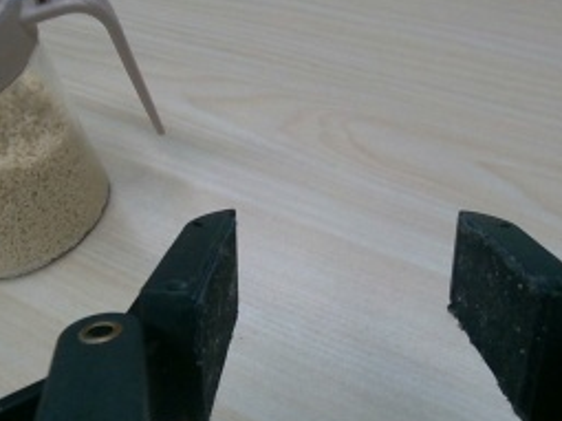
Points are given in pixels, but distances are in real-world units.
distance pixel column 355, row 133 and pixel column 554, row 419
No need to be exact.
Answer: 19 cm.
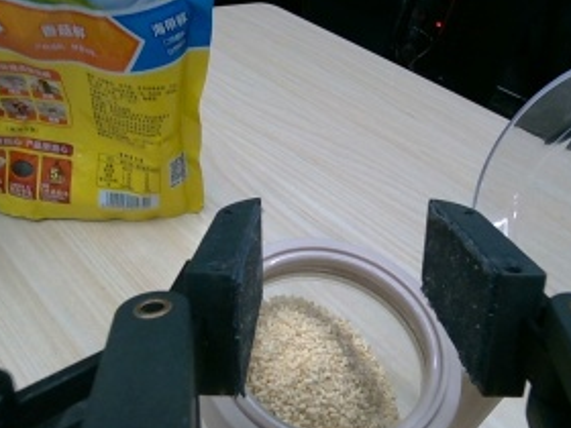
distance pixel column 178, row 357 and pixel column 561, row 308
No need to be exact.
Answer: 6 cm.
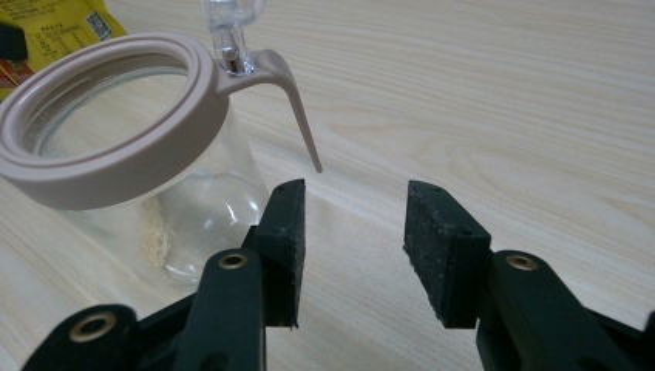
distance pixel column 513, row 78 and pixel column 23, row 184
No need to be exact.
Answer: 28 cm.
